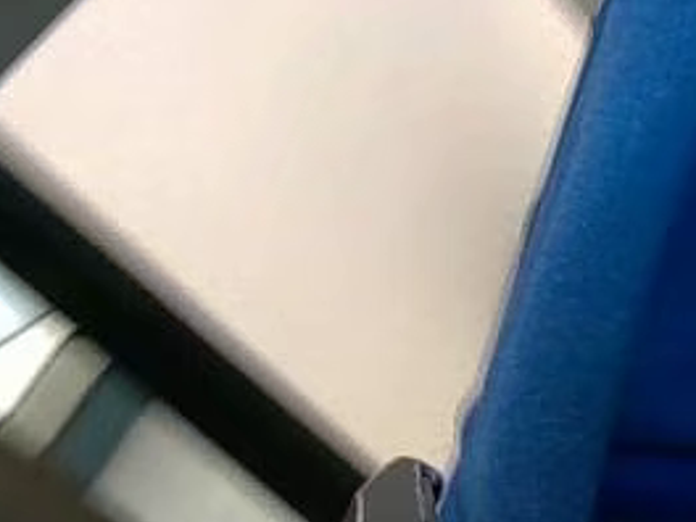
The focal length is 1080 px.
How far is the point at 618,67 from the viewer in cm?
8.0

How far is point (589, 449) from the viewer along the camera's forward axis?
0.238 feet

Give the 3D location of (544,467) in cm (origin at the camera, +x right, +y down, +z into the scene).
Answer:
(1.3, 1.4, 7.2)

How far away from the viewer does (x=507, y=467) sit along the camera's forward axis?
72mm

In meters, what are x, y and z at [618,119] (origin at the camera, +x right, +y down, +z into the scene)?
(0.020, -0.010, 0.078)

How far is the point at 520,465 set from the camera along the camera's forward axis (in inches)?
2.83

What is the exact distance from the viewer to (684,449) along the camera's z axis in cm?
9.9

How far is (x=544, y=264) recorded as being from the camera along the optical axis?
7.6 centimetres

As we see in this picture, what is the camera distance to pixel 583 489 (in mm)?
72

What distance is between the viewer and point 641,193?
75 millimetres

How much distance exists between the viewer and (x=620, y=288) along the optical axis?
7.4 centimetres

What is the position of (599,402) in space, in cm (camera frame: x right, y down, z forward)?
(1.7, 1.0, 7.3)
